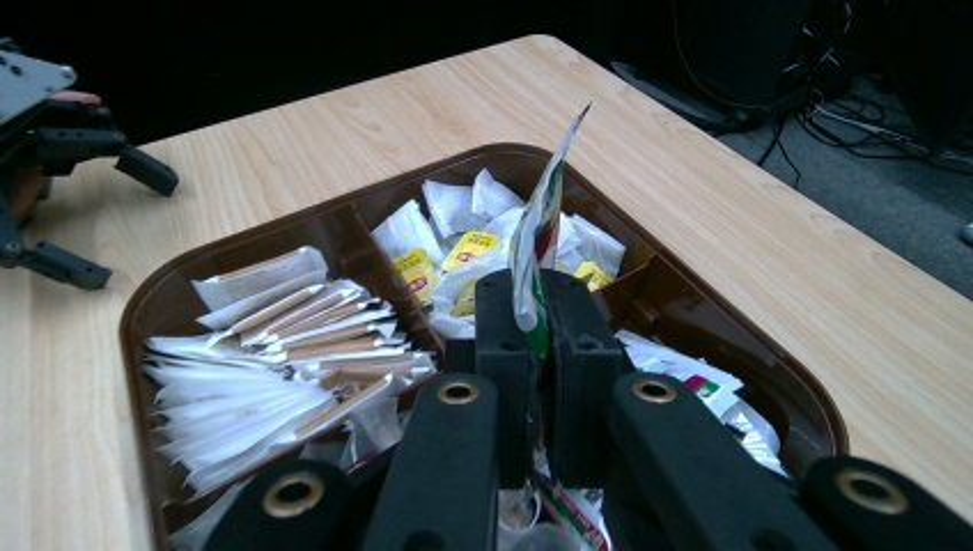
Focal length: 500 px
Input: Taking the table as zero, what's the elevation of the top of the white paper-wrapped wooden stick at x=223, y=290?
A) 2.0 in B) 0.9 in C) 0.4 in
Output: A
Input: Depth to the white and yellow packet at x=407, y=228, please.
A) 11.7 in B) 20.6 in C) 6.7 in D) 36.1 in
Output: A
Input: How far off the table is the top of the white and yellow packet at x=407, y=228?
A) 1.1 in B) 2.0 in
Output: B
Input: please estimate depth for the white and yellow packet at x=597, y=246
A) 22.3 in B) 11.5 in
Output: B
